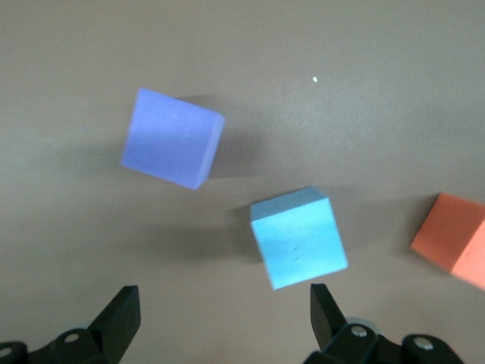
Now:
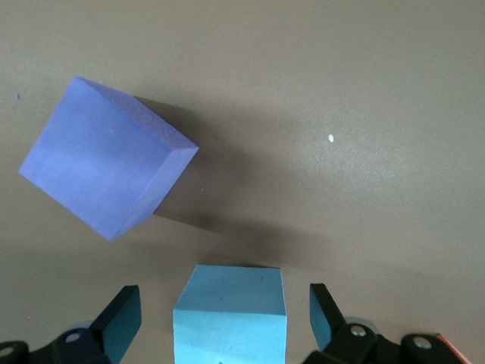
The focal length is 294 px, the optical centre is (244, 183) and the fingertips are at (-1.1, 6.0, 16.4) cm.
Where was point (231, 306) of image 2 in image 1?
[288, 208]
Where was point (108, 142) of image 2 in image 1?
[174, 123]
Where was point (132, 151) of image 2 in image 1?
[192, 123]
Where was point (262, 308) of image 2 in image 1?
[309, 200]
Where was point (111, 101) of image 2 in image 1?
[168, 96]
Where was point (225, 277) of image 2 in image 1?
[275, 202]
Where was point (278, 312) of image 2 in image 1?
[321, 197]
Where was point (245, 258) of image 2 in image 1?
[283, 188]
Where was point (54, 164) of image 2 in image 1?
[142, 151]
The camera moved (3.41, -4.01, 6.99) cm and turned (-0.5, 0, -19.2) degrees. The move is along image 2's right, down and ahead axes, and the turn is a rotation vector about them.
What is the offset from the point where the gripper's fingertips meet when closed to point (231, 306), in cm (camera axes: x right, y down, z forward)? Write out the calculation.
In image 1: (288, 208)
Lens distortion: small
With the camera's turn undone = (288, 208) rotated by (0.5, 0, 19.2) degrees = (278, 219)
Shift in y = 219 − 306 = -87 px
Pixels from centre = 219 − 183 = 36 px
Depth = (focal length × move down − pixels from centre × move ahead) / shift = (294 × (-4.01) − 36 × 6.99) / (-87) = (-1178.94 − 251.64) / (-87) = -1430.58 / (-87) = 16.4 cm
Right of the camera = (x − centre x) × depth / focal length = (231 − 244) × 16.4 / 294 = -0.7 cm
Down from the camera = (y − centre y) × depth / focal length = (306 − 183) × 16.4 / 294 = 6.9 cm
From the fingertips = (right, down, depth) − fingertips = (-0.7, 6.9, 16.4) − (-1.1, 6.0, 16.4) = (0.4, 0.9, 0.0) cm
If I closed now, would that point be between the fingertips? yes
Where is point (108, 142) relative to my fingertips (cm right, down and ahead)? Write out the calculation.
In image 1: (174, 123)
Lens distortion: small
With the camera's turn undone = (174, 123) rotated by (0.5, 0, 19.2) degrees = (198, 101)
Shift in x = 198 − 108 = 90 px
Pixels from centre = 198 − 244 = -46 px
Depth = (focal length × move right − pixels from centre × move ahead) / shift = (294 × 3.41 − (-46) × 6.99) / 90 = (1002.54 − (-321.54)) / 90 = 1324.08 / 90 = 14.7 cm
Right of the camera = (x − centre x) × depth / focal length = (108 − 244) × 14.7 / 294 = -6.8 cm
Down from the camera = (y − centre y) × depth / focal length = (142 − 183) × 14.7 / 294 = -2.0 cm
From the fingertips = (right, down, depth) − fingertips = (-6.8, -2.0, 14.7) − (-1.1, 6.0, 16.4) = (-5.7, -8.0, -1.7) cm
If I closed now, would that point be between the fingertips? no
